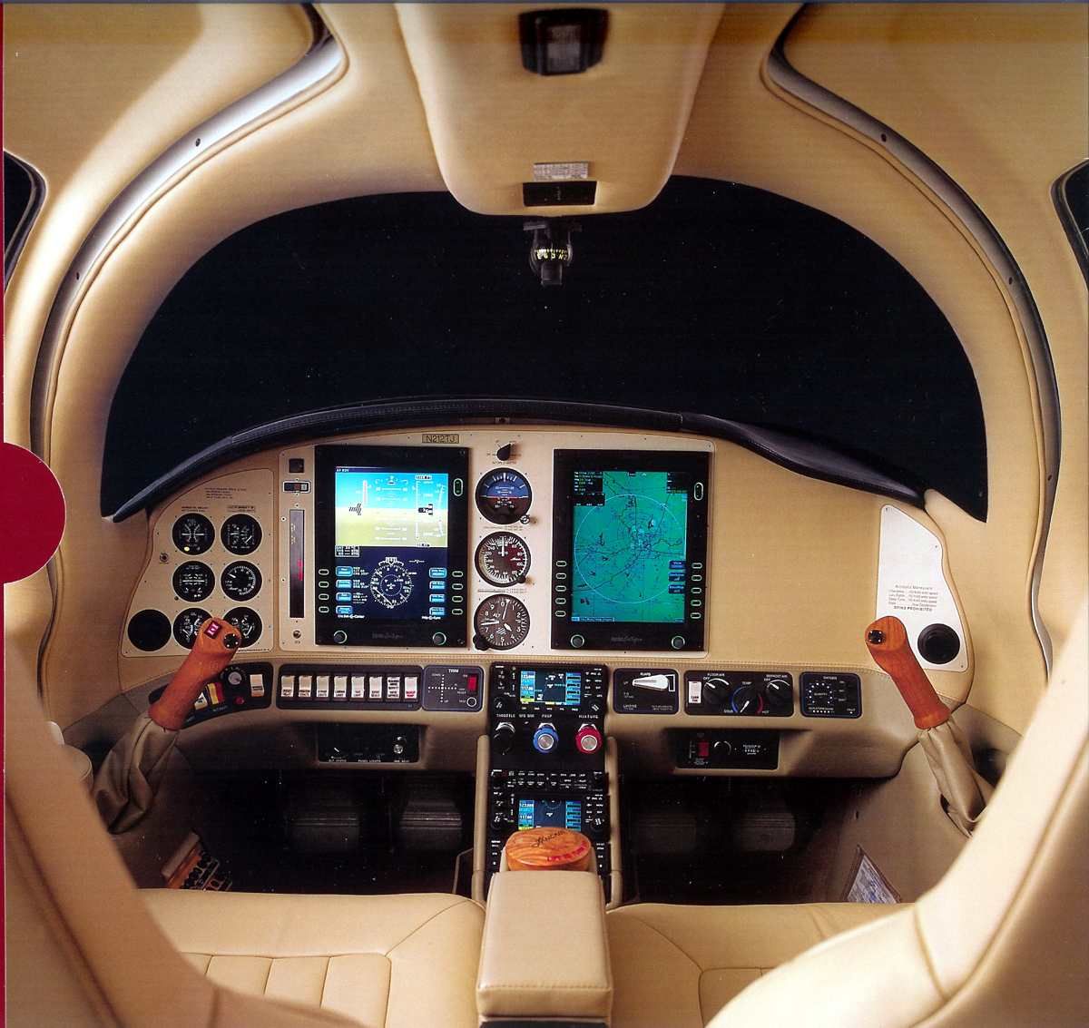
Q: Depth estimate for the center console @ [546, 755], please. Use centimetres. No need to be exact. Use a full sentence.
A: From the lens, the center console @ [546, 755] is about 143 cm away.
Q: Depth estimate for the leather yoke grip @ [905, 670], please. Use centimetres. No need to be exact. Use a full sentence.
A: From the lens, the leather yoke grip @ [905, 670] is about 126 cm away.
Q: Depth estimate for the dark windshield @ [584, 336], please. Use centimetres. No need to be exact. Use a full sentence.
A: From the lens, the dark windshield @ [584, 336] is about 143 cm away.
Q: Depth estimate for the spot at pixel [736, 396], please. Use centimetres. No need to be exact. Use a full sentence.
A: From the lens, the spot at pixel [736, 396] is about 145 cm away.
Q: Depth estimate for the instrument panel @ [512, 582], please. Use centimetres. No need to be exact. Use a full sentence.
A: From the lens, the instrument panel @ [512, 582] is about 144 cm away.
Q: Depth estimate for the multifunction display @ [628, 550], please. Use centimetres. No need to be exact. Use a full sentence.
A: From the lens, the multifunction display @ [628, 550] is about 143 cm away.
